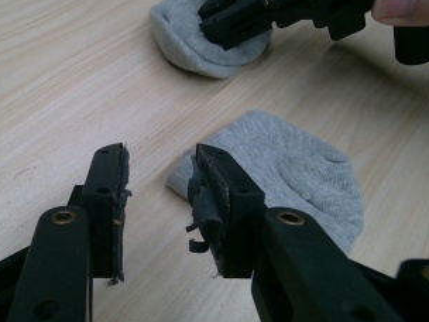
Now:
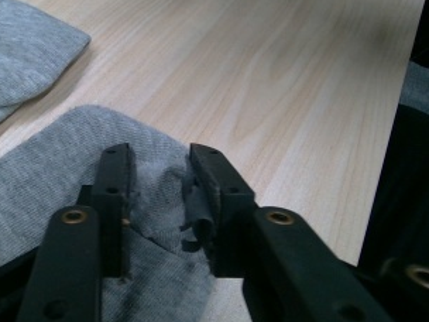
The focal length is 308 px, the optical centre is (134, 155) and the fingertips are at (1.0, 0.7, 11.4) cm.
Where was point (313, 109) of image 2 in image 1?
[412, 142]
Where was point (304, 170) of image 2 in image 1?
[405, 184]
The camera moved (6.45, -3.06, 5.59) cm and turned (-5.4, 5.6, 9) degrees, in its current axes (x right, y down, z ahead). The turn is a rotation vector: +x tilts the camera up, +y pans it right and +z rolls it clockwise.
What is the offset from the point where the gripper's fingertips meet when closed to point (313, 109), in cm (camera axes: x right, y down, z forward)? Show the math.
Match in image 1: (412, 142)
Lens distortion: small
Without the rotation = (412, 142) rotated by (5.4, -5.6, -9) degrees = (358, 76)
Parallax in x = 358 − 313 = 45 px
Pixels from centre = 358 − 134 = 224 px
Depth = (focal length × move right − pixels from centre × move ahead) ÷ parallax = (308 × 6.45 − 224 × 5.59) ÷ 45 = (1986.6 − 1252.16) ÷ 45 = 734.44 ÷ 45 = 16.3 cm
Right of the camera ≈ 9.6 cm
Down from the camera ≈ -2.5 cm
From the fingertips = (right, down, depth) − fingertips = (9.6, -2.5, 16.3) − (1.0, 0.7, 11.4) = (8.6, -3.2, 4.9) cm
Between the fingers? no
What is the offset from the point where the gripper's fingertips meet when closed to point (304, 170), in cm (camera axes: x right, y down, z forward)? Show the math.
Match in image 1: (405, 184)
Lens distortion: small
Without the rotation = (405, 184) rotated by (5.4, -5.6, -9) degrees = (355, 117)
Parallax in y = 117 − 170 = -53 px
Pixels from centre = 117 − 155 = -38 px
Depth = (focal length × move down − pixels from centre × move ahead) ÷ parallax = (308 × (-3.06) − (-38) × 5.59) ÷ (-53) = (-942.48 − (-212.42)) ÷ (-53) = -730.06 ÷ (-53) = 13.8 cm
Right of the camera = (x − centre x) × depth ÷ focal length = (304 − 134) × 13.8 ÷ 308 = 7.6 cm
Down from the camera = (y − centre y) × depth ÷ focal length = (170 − 155) × 13.8 ÷ 308 = 0.7 cm
From the fingertips = (right, down, depth) − fingertips = (7.6, 0.7, 13.8) − (1.0, 0.7, 11.4) = (6.6, 0.0, 2.4) cm
Between the fingers? no
